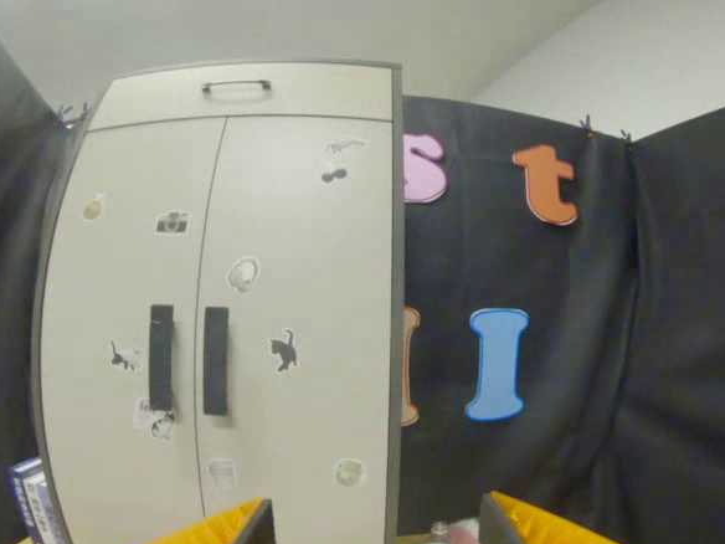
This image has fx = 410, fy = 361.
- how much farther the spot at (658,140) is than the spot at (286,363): 444mm.
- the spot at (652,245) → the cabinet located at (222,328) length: 1111mm.
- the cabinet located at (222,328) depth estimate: 490mm.
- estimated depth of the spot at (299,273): 541mm.
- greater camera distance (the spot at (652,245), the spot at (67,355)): The spot at (652,245).
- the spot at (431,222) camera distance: 998mm.
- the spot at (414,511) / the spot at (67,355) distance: 932mm.
